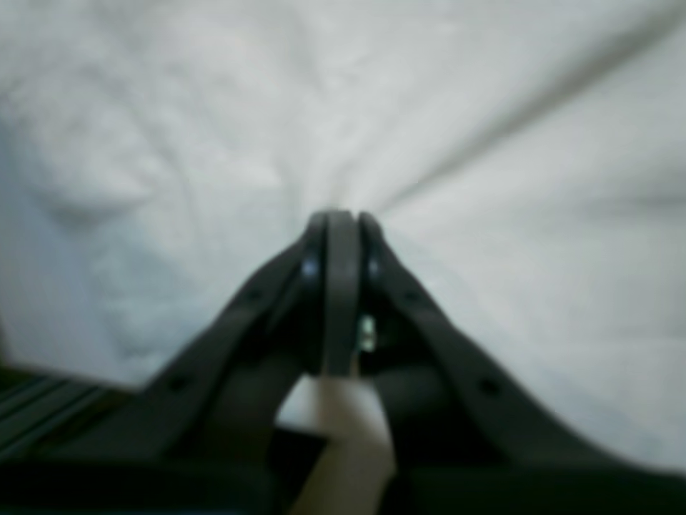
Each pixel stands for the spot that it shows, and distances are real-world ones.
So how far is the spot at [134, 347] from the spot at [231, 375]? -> 12.0 cm
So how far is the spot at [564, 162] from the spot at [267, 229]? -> 9.3 cm
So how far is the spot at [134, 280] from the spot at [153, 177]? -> 4.4 cm
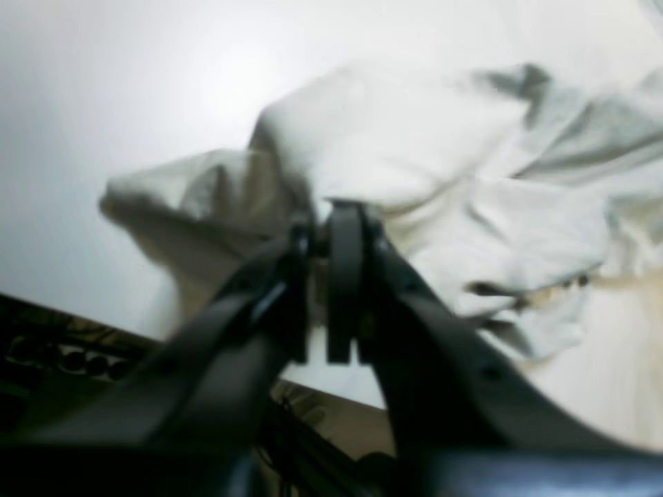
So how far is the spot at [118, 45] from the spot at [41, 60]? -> 4.0 cm
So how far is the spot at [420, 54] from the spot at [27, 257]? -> 31.7 cm
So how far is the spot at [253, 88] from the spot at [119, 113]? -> 8.4 cm
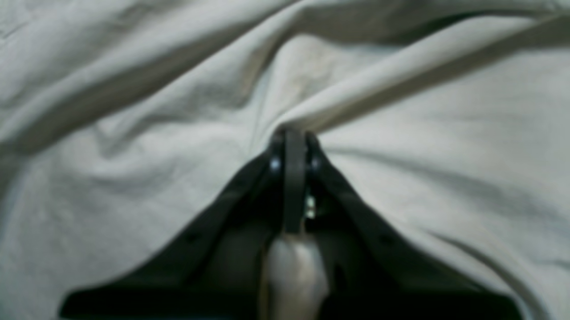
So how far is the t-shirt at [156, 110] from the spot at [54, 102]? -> 4.8 cm
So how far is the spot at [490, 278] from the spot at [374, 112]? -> 9.6 cm
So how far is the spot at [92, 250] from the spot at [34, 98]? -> 8.2 cm
